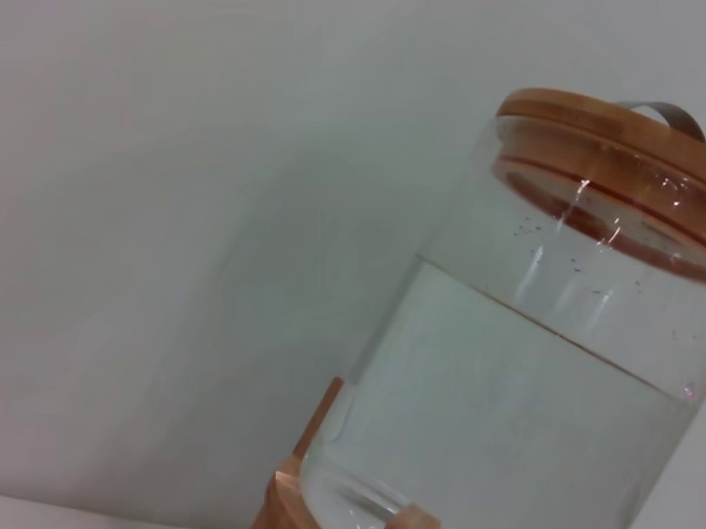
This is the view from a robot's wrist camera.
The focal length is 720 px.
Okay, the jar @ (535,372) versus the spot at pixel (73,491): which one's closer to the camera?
jar @ (535,372)
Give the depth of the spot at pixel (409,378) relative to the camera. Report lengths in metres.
0.311
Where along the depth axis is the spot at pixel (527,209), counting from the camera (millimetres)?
300
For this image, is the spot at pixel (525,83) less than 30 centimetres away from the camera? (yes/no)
no
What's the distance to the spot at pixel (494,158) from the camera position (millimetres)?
328
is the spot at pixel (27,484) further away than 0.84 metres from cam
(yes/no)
no
